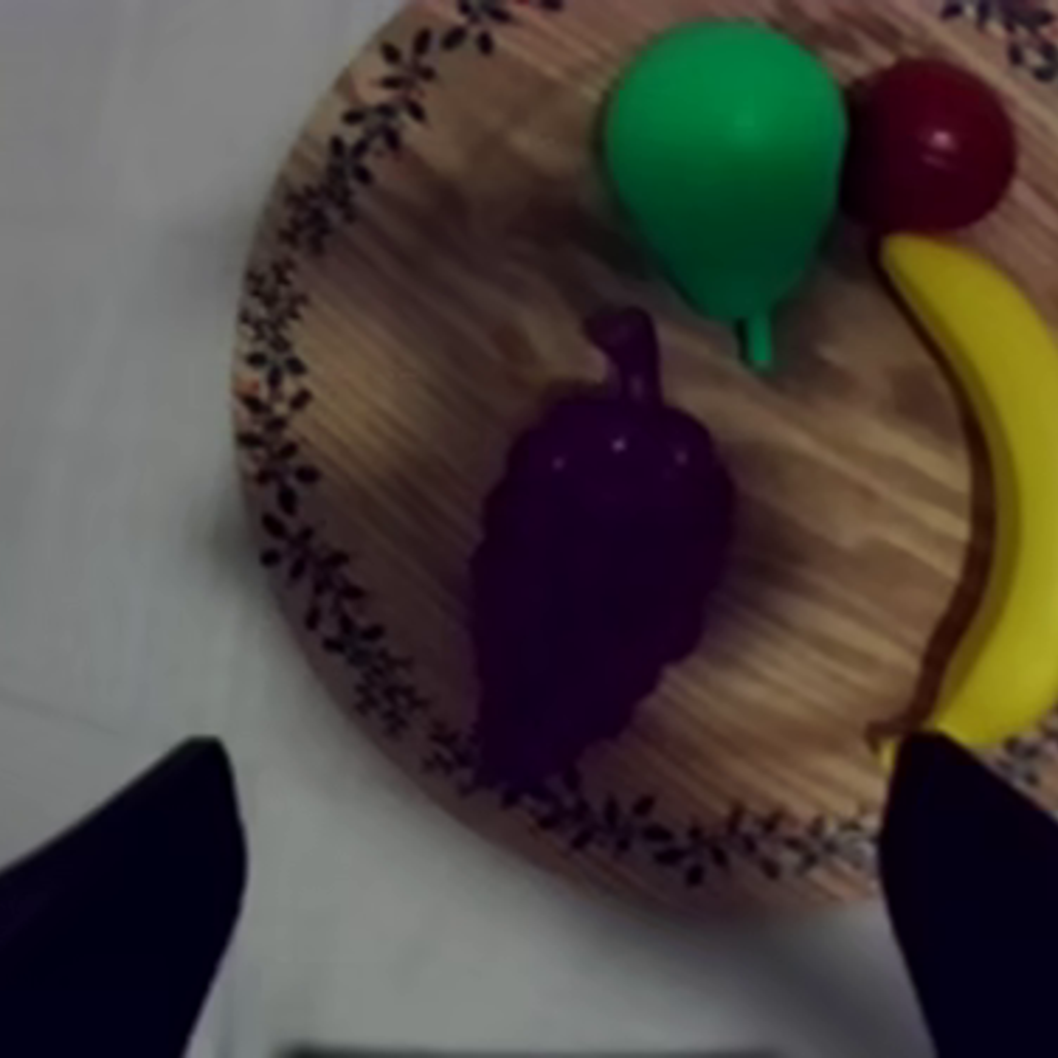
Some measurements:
Tell me how wide the grapes is.
roughly 6 cm
If I'm looking through this camera, how far away is the grapes?
roughly 27 cm
Which one is farther, camera-wise: the wooden board or the pear?
the wooden board
